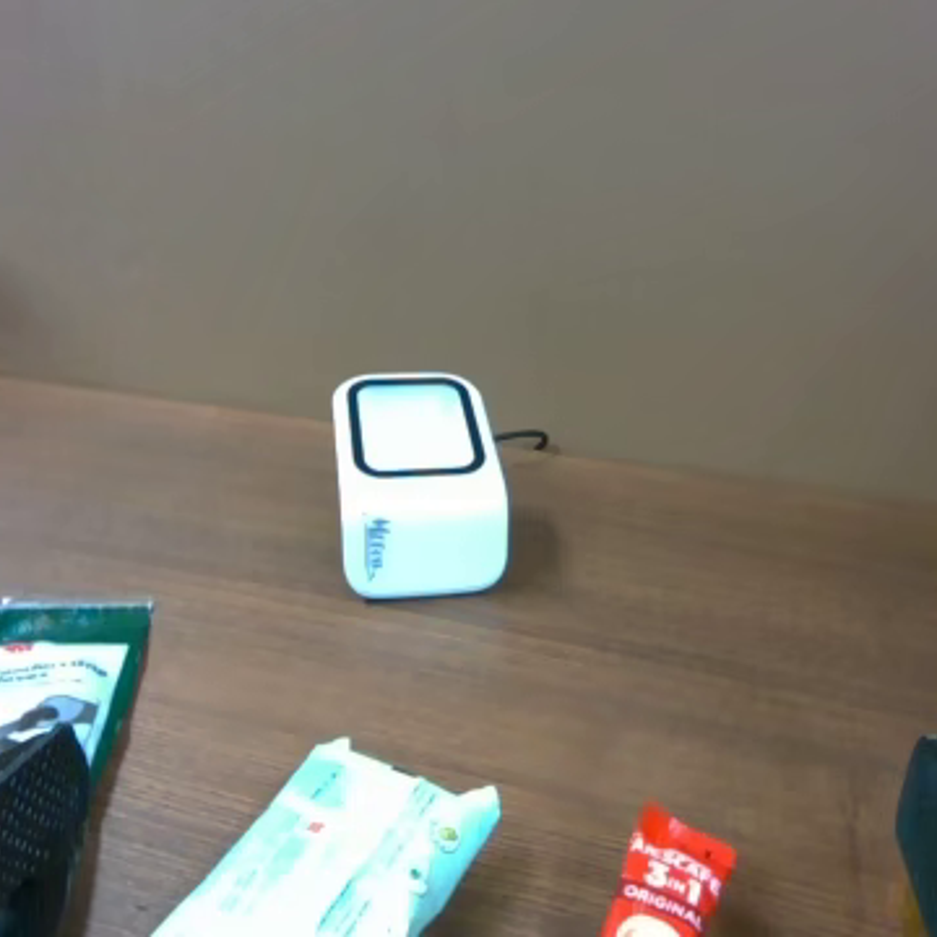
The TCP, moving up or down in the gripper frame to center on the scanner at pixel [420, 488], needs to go 0.124 m down.
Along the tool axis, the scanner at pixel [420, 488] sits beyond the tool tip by 0.327 m.
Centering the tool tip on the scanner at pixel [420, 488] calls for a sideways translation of 0.041 m left.
